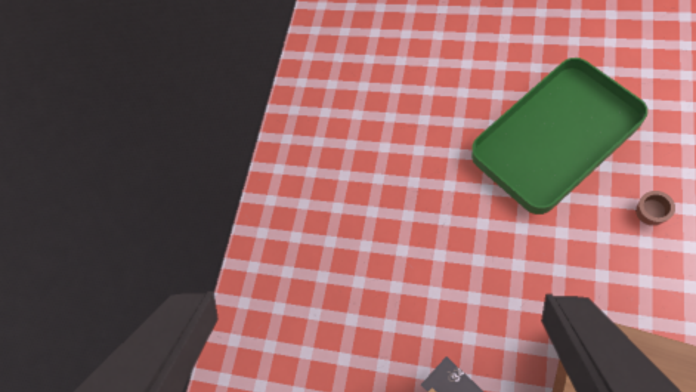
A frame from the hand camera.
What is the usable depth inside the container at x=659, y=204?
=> 11 millimetres
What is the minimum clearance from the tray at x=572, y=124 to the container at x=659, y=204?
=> 52 millimetres
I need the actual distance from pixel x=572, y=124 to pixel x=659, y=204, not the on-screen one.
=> 119 millimetres
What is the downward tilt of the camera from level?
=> 64 deg
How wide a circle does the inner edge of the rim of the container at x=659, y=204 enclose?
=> 24 millimetres
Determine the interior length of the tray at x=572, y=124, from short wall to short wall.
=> 160 millimetres
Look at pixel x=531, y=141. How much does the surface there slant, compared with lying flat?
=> 0 deg
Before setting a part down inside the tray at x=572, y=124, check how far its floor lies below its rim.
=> 16 millimetres
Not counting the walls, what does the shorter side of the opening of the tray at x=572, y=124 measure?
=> 102 millimetres
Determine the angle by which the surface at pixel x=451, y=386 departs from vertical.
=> 90 deg
